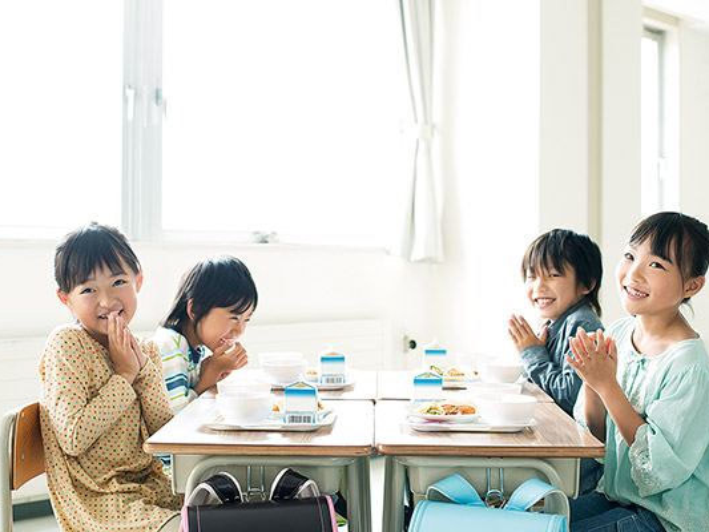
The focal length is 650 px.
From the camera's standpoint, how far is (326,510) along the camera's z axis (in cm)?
120

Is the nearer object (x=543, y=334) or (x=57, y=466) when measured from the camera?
(x=57, y=466)

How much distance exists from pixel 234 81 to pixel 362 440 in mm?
2312

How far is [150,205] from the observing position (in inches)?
112

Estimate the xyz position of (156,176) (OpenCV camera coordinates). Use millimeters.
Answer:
(-867, -393, 2867)

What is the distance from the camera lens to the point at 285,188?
131 inches

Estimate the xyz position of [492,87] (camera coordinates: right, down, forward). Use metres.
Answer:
(0.69, -0.89, 3.22)

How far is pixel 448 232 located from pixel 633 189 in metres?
0.97

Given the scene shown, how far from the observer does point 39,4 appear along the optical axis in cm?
267

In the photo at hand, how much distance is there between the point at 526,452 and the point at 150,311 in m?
1.97

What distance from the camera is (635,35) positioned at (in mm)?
3198

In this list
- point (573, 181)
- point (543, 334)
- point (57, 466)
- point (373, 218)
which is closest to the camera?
point (57, 466)

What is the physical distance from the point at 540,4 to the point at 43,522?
118 inches

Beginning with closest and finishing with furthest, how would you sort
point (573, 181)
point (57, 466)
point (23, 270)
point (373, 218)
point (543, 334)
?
point (57, 466) < point (543, 334) < point (23, 270) < point (573, 181) < point (373, 218)

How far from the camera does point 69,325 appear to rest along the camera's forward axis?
1559mm

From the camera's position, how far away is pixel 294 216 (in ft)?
11.0

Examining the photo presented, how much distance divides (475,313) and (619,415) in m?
2.00

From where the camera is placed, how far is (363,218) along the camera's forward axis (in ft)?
11.8

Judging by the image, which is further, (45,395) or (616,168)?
(616,168)

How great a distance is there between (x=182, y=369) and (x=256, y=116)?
172 centimetres

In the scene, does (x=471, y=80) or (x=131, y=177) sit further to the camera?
(x=471, y=80)

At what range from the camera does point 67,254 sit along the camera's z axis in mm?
1582

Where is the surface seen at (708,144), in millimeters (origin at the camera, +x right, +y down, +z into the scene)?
(2525, -869, 4578)
